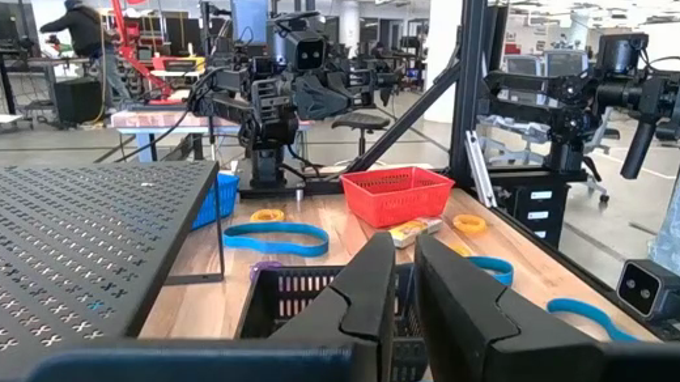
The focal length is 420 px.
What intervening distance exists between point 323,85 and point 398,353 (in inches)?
14.94

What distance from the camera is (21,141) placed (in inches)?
134.10

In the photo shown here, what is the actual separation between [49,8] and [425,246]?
4531mm

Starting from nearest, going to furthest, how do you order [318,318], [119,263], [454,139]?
1. [318,318]
2. [119,263]
3. [454,139]

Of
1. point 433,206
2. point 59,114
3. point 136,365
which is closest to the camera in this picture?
point 136,365

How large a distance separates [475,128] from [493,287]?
72.7cm

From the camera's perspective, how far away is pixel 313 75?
0.564 meters

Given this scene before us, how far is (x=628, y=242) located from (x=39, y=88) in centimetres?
467.9

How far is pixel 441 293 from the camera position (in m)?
0.079

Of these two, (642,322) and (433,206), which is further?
(433,206)

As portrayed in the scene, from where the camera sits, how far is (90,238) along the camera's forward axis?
266 mm

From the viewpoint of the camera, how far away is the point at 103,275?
22.6cm

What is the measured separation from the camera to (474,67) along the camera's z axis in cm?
72.8

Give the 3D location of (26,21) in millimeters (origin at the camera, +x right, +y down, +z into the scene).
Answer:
(-2584, -1403, 3631)

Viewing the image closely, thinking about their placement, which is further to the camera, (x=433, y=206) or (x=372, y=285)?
(x=433, y=206)

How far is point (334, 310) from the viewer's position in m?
0.068

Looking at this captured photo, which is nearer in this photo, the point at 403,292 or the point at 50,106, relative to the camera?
the point at 403,292

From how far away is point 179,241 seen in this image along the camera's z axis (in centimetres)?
27.8

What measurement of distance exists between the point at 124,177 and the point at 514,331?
383mm

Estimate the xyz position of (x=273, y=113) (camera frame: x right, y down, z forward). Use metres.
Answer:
(-0.099, -0.119, 0.652)

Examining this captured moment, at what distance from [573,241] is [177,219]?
7.566ft

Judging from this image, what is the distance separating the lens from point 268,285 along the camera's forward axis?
0.386 m

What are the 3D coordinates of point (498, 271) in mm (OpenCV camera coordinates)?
(170, 86, 443)
